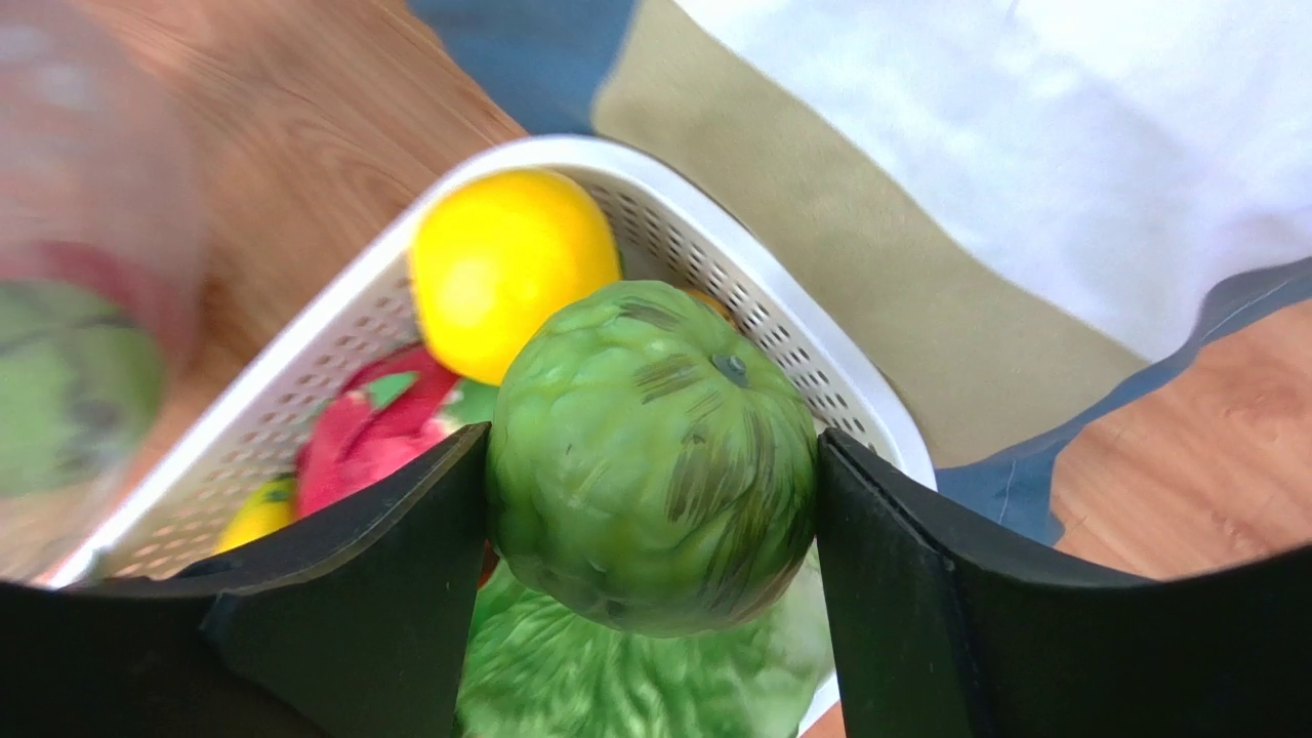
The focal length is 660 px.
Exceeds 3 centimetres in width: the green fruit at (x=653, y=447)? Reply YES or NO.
YES
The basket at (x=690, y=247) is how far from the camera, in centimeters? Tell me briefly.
26.5 centimetres.
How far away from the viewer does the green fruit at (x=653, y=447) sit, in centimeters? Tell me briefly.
I'd say 11.2 centimetres.
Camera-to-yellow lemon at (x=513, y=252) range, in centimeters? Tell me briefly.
Looks like 21.2 centimetres.
